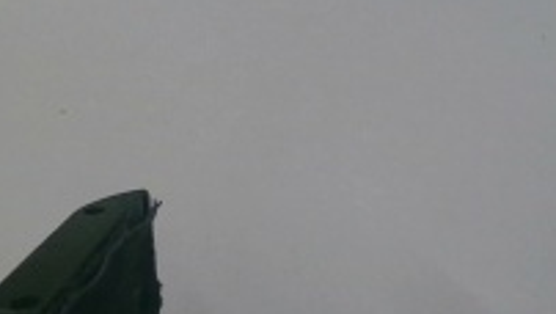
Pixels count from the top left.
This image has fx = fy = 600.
Operator: I want to know how far point (224, 84) is from the camera. Report lengths in inches.
Robot: approx. 9 inches
Operator: Which sits further from the lens, point (452, 26) or point (524, 139)?
Robot: point (452, 26)
Operator: Work out how far point (312, 64) is from the camera's viewpoint. Report lengths in inches.
Robot: approx. 9 inches
Operator: How much distance lies between point (491, 45) and point (312, 64), point to point (inches)?
Robot: approx. 3 inches
Operator: 20 inches: is point (491, 45) farther than that from the camera?
Robot: no
